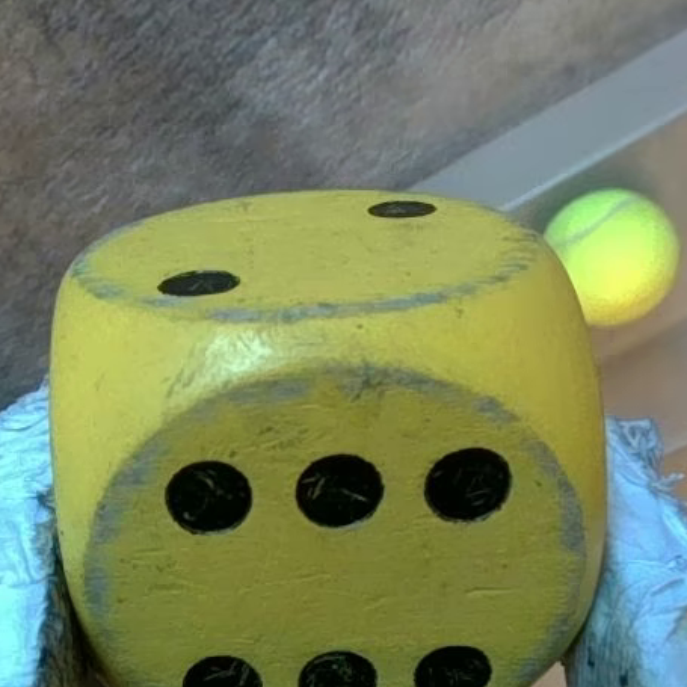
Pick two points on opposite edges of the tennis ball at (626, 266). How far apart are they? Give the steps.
Actual span: about 6.7 cm
Endpoints: (590, 193), (650, 313)
Apparent span = sqrt((650 - 590)^2 + (313 - 193)^2) = 134 px
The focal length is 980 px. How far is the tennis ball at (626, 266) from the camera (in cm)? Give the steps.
Depth = focal length * actual span / apparent span = 980 * 6.7 / 134 = 49.0 cm
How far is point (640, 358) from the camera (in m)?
0.56
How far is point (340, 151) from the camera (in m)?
0.47
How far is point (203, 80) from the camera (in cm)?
44.5
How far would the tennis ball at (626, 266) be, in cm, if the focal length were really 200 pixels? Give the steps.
Depth = focal length * actual span / apparent span = 200 * 6.7 / 134 = 10.0 cm
